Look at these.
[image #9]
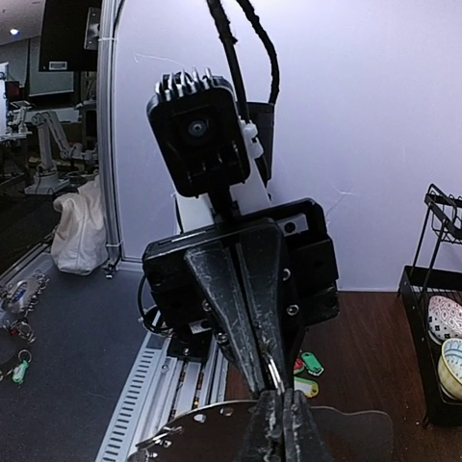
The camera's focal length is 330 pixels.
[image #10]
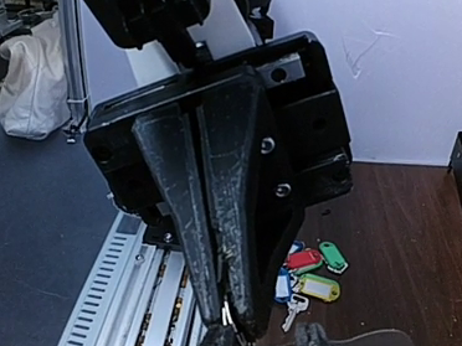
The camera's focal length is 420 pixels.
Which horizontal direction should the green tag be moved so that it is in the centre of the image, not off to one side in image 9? left
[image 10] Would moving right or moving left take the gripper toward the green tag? right
